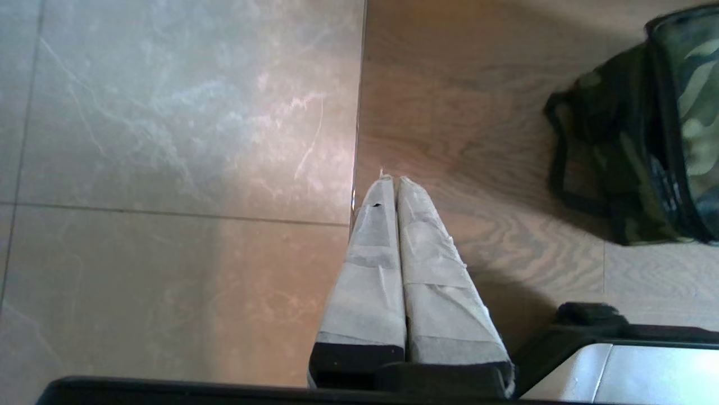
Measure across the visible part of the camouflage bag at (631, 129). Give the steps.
Real span: about 29.8 cm
Edges: (631, 48), (631, 244)
Span in pixels = 244 - 48 = 196 px
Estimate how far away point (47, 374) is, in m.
0.616
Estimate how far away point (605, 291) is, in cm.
61.6
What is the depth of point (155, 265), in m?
0.633
